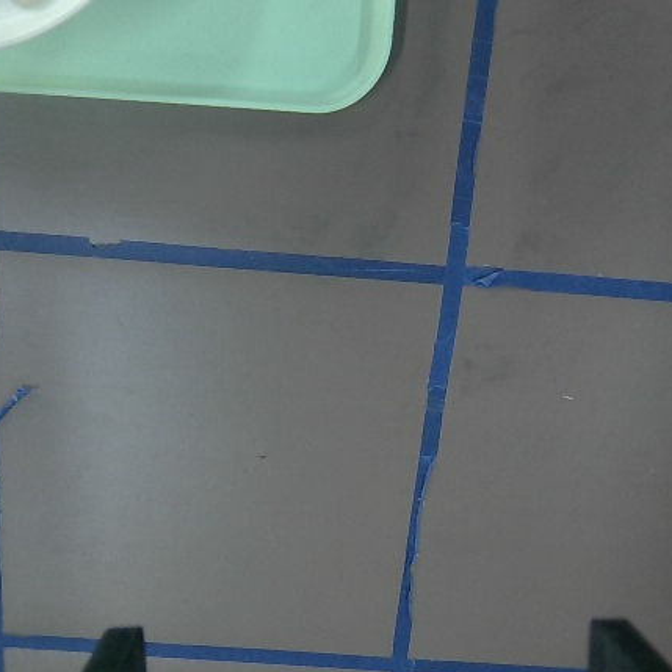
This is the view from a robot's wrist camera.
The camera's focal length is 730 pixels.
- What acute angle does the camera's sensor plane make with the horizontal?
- 13 degrees
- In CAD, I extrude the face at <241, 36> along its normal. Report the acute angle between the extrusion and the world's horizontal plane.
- 89 degrees
